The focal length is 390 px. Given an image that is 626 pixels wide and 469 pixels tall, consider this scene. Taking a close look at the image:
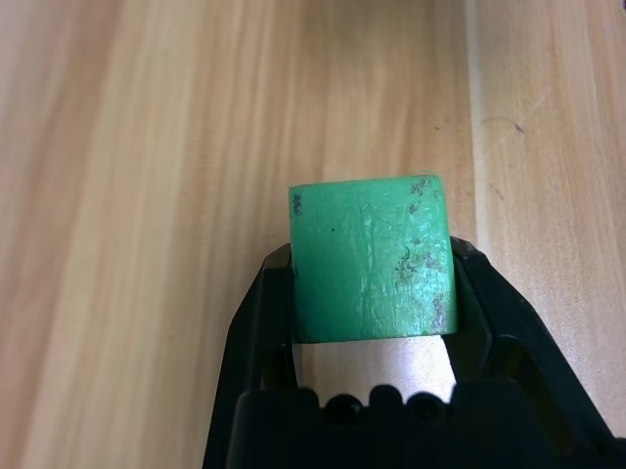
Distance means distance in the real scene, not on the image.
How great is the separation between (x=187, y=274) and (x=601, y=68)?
25.5cm

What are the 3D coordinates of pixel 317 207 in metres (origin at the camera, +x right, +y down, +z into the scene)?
(0.001, -0.008, 0.102)

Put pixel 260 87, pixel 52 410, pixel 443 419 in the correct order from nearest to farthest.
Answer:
pixel 443 419 < pixel 52 410 < pixel 260 87

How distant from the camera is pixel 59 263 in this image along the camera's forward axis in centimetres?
20.9

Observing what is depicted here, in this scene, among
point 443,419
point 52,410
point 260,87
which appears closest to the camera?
point 443,419

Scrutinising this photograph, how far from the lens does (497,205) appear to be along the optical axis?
0.200 m

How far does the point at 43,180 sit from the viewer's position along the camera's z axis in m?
0.222

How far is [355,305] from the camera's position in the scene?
97 mm

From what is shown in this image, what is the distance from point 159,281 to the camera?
203mm

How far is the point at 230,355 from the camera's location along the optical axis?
8.6cm

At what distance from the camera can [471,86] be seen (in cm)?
21.8

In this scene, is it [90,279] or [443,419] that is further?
[90,279]

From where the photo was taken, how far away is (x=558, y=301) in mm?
186

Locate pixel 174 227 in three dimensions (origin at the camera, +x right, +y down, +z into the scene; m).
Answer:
(-0.075, -0.005, 0.210)

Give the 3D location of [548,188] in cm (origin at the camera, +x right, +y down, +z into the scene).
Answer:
(12.3, -2.5, 20.1)

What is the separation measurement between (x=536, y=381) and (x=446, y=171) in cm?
15.1

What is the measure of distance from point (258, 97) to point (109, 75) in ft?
0.316

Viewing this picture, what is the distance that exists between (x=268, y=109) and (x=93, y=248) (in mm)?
124

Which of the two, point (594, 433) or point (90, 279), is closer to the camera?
point (594, 433)

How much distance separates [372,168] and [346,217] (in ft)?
0.382

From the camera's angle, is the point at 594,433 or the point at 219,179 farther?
the point at 219,179

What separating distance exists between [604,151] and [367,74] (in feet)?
0.441

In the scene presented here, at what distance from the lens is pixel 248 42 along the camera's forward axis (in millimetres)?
236
